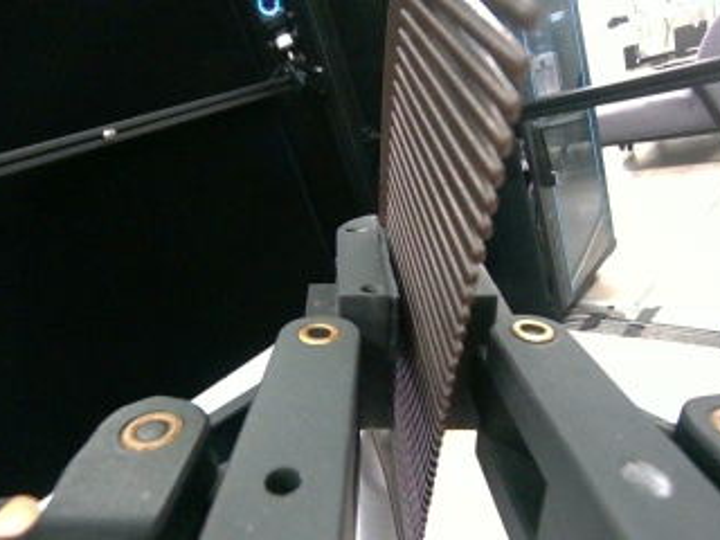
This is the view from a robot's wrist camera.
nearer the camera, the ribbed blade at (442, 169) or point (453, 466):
the ribbed blade at (442, 169)
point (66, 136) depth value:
1028 millimetres
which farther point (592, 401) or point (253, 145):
point (253, 145)
